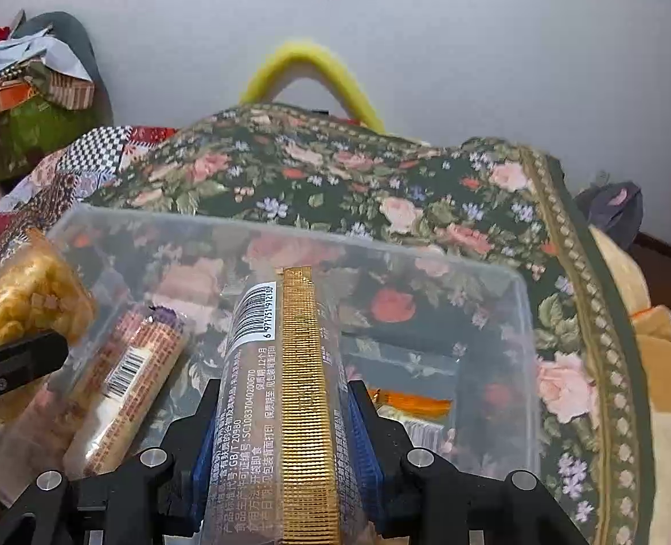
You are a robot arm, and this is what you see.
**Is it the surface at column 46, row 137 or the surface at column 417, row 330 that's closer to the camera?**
Should be the surface at column 417, row 330.

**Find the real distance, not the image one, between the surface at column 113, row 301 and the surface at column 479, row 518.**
243 mm or so.

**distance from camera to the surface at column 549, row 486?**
The camera is 145 mm from the surface at column 549, row 486.

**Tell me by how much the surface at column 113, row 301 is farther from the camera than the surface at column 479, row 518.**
Approximately 148 mm.

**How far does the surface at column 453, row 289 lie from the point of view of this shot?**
It's roughly 162 mm from the lens.

